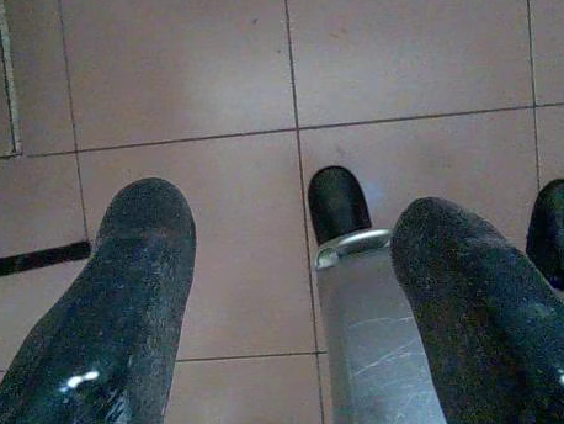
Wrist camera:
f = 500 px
Distance of the spot at pixel (44, 49) from the lens? Reply in plain English.
=> From the viewpoint of this photo, the spot at pixel (44, 49) is 66.3 cm away.
Can you estimate how far the spot at pixel (44, 49) is from the spot at pixel (493, 80)? Reply in plain English.
=> Measured in 3D, the distance from the spot at pixel (493, 80) to the spot at pixel (44, 49) is 59.6 cm.
Q: distance between the spot at pixel (514, 10) and the spot at pixel (519, 109)? Reply in plain English.
=> The actual distance between the spot at pixel (514, 10) and the spot at pixel (519, 109) is close to 12.2 cm.
Can you tell how far the spot at pixel (536, 137) is from the camera? Reply in plain English.
=> The spot at pixel (536, 137) has a depth from the camera of 63.8 cm.
Give the depth of the spot at pixel (514, 10) relative to the camera. Reply in plain English.
=> Seen from the camera, the spot at pixel (514, 10) lies at a depth of 61.8 cm.
What distance is there between the spot at pixel (536, 137) and the spot at pixel (562, 46)? Reply in plain English.
=> Straight-line distance, the spot at pixel (536, 137) to the spot at pixel (562, 46): 11.6 cm.
